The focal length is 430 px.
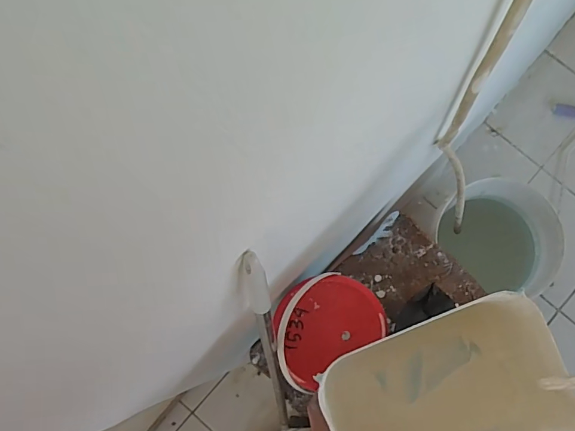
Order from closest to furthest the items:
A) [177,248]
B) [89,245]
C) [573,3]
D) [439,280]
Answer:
[89,245] → [177,248] → [439,280] → [573,3]

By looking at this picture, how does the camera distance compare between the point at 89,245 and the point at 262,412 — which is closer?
the point at 89,245

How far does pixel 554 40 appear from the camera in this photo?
1.362 m

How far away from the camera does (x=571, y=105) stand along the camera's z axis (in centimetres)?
130.3

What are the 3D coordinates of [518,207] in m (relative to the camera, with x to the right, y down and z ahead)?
(0.584, -0.022, 1.027)

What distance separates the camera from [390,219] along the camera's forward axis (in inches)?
35.87

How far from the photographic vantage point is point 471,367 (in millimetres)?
620

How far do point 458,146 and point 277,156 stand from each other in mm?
829

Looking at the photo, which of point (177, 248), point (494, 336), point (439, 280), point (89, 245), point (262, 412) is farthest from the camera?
point (262, 412)

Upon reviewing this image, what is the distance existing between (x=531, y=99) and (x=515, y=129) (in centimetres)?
11.1

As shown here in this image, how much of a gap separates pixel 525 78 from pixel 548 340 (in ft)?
3.705

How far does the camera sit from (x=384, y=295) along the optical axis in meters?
0.875

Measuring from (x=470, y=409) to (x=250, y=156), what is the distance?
509mm

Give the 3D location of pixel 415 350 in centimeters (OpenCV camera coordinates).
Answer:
(20.3, 21.3, 64.0)

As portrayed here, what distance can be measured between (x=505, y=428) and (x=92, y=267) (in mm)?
586

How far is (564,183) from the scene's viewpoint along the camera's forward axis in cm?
124.4

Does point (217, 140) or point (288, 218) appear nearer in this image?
point (217, 140)

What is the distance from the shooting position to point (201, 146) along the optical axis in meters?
0.621

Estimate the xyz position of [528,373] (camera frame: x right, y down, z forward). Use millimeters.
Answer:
(369, 241, 591)

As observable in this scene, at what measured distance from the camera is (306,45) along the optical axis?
2.378ft

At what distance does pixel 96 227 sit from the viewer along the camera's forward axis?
1.509ft

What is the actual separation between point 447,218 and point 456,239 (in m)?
0.061

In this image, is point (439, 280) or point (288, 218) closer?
point (288, 218)
